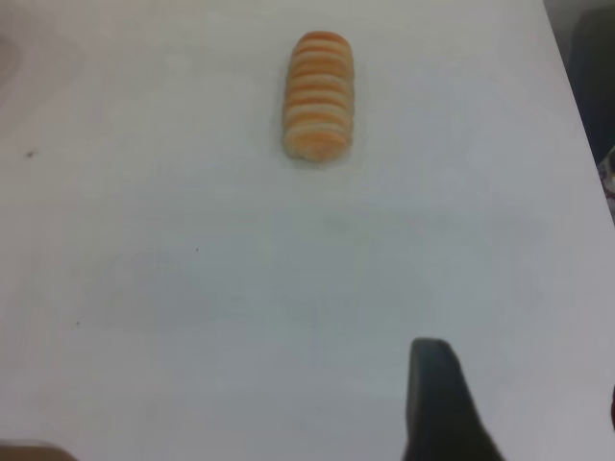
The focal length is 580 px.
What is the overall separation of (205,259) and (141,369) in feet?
0.319

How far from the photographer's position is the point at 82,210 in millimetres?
485

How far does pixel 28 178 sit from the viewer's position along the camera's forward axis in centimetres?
49.8

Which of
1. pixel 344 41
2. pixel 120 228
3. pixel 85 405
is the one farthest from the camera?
pixel 344 41

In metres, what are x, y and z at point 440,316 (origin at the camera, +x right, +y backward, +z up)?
(0.107, -0.455, -0.063)

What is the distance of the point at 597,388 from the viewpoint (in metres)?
0.434

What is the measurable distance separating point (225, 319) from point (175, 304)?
0.131 ft

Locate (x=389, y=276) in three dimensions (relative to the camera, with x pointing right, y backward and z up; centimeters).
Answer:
(7.0, -47.0, -3.3)

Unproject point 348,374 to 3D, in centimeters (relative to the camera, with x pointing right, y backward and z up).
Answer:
(3.3, -42.6, -10.1)

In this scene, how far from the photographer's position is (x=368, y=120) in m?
0.556

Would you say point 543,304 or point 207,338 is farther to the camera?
point 543,304

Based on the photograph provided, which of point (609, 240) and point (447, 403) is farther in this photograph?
point (609, 240)

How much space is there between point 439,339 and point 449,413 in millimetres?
363

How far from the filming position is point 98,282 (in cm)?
45.3

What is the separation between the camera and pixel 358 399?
41.7 centimetres

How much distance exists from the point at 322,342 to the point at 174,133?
9.36 inches

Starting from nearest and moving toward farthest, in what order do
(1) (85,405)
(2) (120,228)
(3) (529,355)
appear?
(1) (85,405) < (3) (529,355) < (2) (120,228)

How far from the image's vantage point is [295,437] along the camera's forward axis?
1.317 feet

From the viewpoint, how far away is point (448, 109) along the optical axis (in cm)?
56.8

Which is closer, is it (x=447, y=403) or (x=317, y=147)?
(x=447, y=403)

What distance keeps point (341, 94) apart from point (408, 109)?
77 mm

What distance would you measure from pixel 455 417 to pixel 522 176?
0.479 m

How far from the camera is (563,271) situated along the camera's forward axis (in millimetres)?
483
